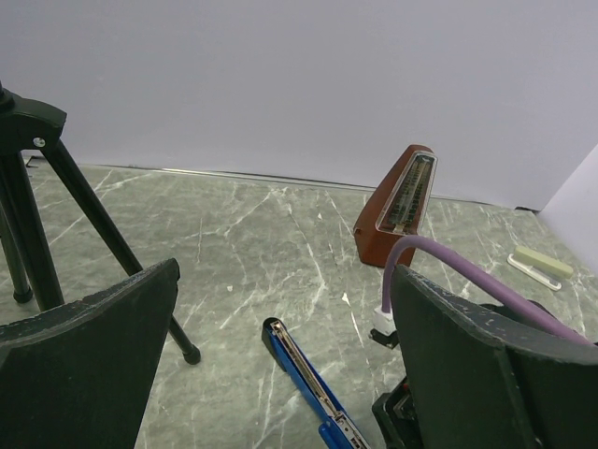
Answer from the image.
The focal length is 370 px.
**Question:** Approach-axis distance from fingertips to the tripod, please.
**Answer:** ~3.6 inches

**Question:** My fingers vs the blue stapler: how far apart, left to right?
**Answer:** right: 1.9 inches

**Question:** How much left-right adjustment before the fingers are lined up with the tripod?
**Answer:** left: 5.8 inches

